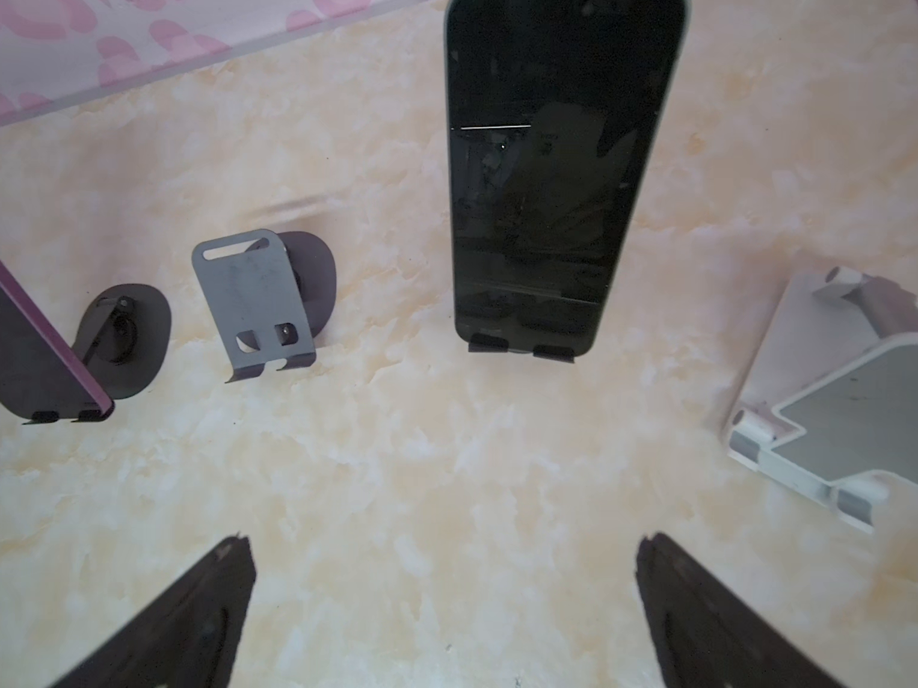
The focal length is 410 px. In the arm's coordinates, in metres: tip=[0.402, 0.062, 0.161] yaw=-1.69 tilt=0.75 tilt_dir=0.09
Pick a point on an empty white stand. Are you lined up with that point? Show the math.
Empty white stand: pixel (879, 404)
Going straight down, the gripper lands at: (486, 491)
Error right in the picture ≈ 0.158 m
Error up in the picture ≈ 0.037 m
Picture right, in the arm's axes = (cos(yaw), sin(yaw)) = (cos(-1.69), sin(-1.69)) = (-0.119, -0.993)
Picture up, in the arm's axes = (-sin(yaw), cos(yaw)) = (0.993, -0.119)
Move = error right × picture right + error up × picture up = 0.158 × (-0.119, -0.993) + 0.037 × (0.993, -0.119) = (0.018, -0.161) m
New position = tip + move = (0.402, 0.062) + (0.018, -0.161) = (0.420, -0.099) m
Length of the move = √(0.018² + (-0.161)²) = 0.162 m
Lined up (within 0.02 m)? 0.162 ≥ 0.02, so no
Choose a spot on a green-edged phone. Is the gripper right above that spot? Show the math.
Green-edged phone: pixel (560, 166)
Going straight down, the gripper lands at: (486, 491)
Error right in the picture ≈ 0.041 m
Error up in the picture ≈ 0.115 m
Picture right, in the arm's axes = (cos(yaw), sin(yaw)) = (cos(-1.69), sin(-1.69)) = (-0.119, -0.993)
Picture up, in the arm's axes = (-sin(yaw), cos(yaw)) = (0.993, -0.119)
Move = error right × picture right + error up × picture up = 0.041 × (-0.119, -0.993) + 0.115 × (0.993, -0.119) = (0.109, -0.054) m
New position = tip + move = (0.402, 0.062) + (0.109, -0.054) = (0.511, 0.008) m
Length of the move = √(0.109² + (-0.054)²) = 0.122 m
Lined up (within 0.02 m)? 0.122 ≥ 0.02, so no
